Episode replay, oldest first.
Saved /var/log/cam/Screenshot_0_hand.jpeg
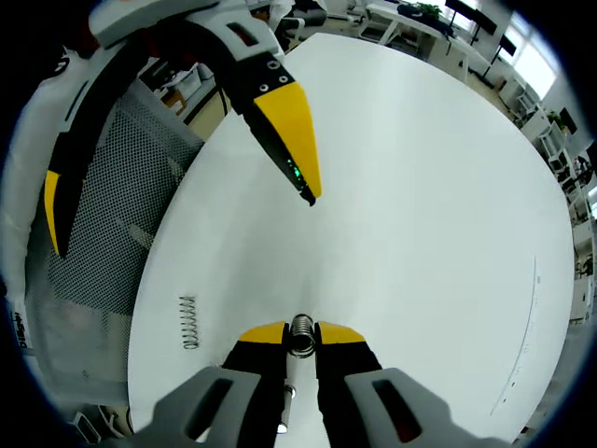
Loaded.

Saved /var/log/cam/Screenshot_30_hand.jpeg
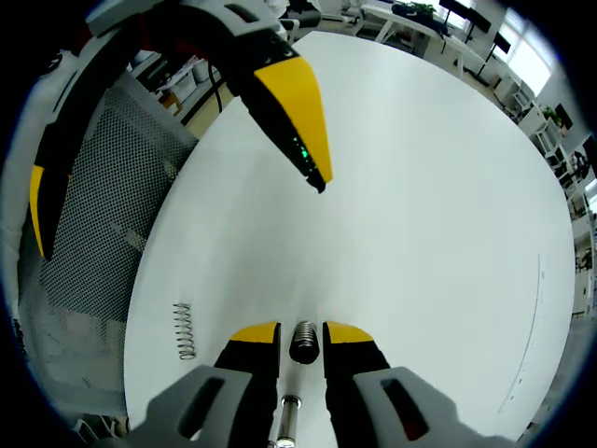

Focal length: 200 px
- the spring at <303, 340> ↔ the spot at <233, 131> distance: 9 inches.
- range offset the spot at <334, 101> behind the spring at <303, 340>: 5 inches.
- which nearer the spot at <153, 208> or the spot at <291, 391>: The spot at <291, 391>.
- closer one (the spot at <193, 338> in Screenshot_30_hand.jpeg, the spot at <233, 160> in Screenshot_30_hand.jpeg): The spot at <193, 338> in Screenshot_30_hand.jpeg.
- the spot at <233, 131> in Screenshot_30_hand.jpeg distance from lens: 8 inches.
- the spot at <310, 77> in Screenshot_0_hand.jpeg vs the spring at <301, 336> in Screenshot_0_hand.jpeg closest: The spring at <301, 336> in Screenshot_0_hand.jpeg.
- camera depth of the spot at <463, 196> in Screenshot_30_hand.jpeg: 7 inches.
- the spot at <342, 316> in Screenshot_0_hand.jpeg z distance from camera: 6 inches.
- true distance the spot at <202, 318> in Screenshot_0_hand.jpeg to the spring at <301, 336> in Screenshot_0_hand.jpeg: 5 inches.
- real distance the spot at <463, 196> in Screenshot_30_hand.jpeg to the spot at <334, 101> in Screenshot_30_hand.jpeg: 8 inches.
